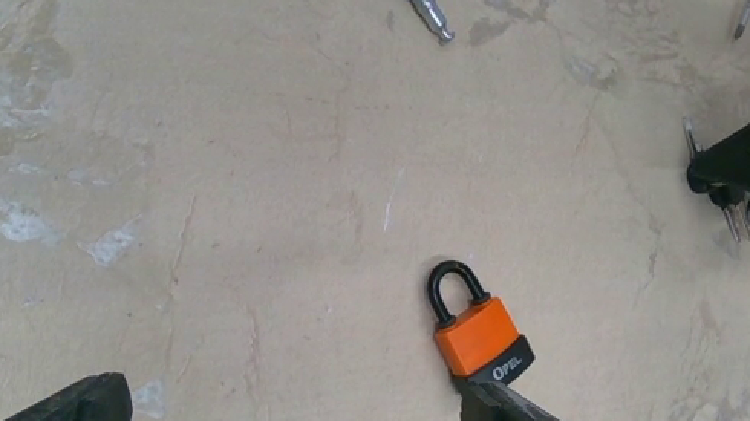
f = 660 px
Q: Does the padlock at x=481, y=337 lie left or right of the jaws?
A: right
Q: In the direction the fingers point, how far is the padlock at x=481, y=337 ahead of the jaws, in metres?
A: 0.129 metres
